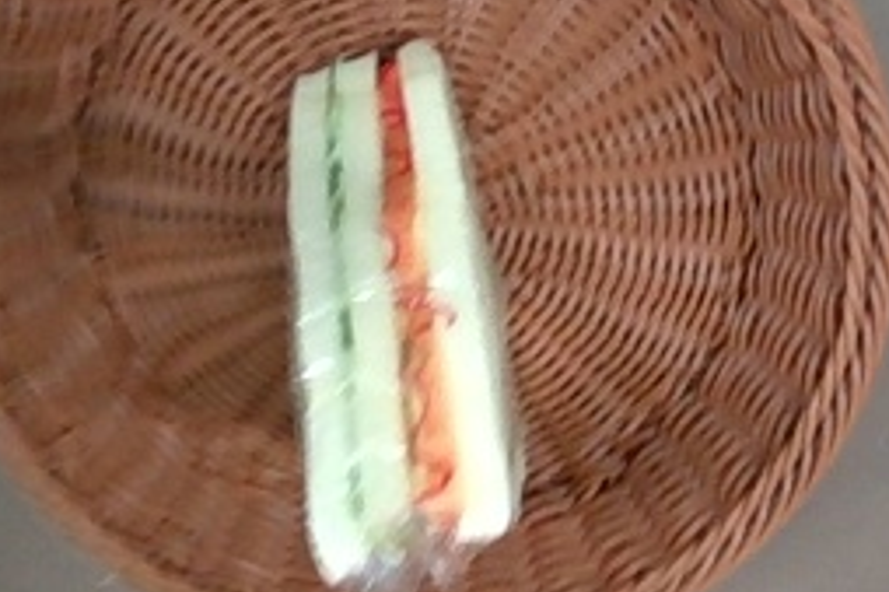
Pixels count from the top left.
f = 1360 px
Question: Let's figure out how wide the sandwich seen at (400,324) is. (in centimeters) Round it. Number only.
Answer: 6

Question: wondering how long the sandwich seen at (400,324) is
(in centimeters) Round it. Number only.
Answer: 15

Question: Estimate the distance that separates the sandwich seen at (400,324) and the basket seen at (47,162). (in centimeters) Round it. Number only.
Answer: 14

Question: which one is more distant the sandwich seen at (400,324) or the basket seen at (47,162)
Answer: basket

